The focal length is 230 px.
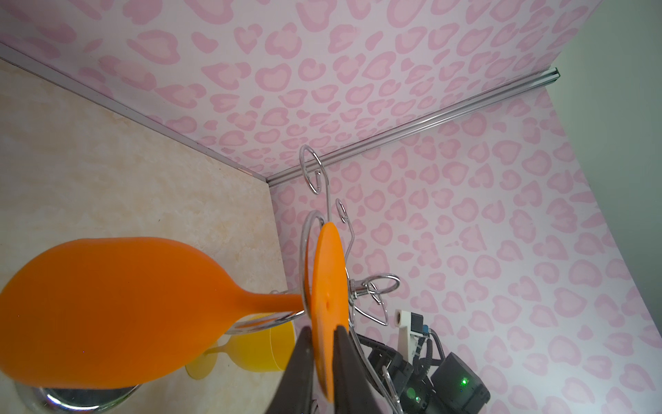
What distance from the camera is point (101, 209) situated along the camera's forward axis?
0.33 m

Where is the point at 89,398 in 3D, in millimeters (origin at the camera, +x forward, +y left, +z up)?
(253, 255, -197)

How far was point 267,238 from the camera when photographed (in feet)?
2.45

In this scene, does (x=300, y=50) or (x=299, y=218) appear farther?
(x=299, y=218)

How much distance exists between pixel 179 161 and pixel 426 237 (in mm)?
715

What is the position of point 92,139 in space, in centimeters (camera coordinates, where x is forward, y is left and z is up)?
(34.4, 34.1, 9.4)

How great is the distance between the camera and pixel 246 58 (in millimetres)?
408

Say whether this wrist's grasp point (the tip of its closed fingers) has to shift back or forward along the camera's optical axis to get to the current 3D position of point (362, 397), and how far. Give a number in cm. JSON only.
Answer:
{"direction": "back", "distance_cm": 3.5}

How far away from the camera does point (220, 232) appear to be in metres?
0.55

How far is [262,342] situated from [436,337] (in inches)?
13.87

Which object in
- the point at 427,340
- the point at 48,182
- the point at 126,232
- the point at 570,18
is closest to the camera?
the point at 48,182

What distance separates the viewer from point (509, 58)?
1.982ft

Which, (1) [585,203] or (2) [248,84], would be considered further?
(1) [585,203]

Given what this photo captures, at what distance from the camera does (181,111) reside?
476mm

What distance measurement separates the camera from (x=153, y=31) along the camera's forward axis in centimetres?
32.9

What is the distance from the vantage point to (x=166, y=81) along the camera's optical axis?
406 mm

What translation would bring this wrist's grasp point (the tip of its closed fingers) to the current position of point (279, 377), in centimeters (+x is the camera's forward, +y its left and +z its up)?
(51.8, 11.2, -36.9)

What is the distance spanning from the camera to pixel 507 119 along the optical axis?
719mm

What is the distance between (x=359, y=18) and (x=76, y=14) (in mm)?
394

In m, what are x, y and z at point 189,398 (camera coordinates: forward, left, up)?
(0.376, 0.216, -0.291)

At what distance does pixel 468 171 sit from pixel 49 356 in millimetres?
878

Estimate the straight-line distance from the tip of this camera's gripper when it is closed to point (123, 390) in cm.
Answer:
34.4

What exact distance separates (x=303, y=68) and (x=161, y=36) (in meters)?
0.23

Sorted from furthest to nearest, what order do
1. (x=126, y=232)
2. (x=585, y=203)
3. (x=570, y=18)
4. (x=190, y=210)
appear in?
1. (x=585, y=203)
2. (x=570, y=18)
3. (x=190, y=210)
4. (x=126, y=232)

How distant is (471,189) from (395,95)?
0.37m

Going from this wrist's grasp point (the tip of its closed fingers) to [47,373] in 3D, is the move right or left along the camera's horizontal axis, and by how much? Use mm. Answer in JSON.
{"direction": "left", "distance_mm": 115}

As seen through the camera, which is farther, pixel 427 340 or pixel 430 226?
pixel 430 226
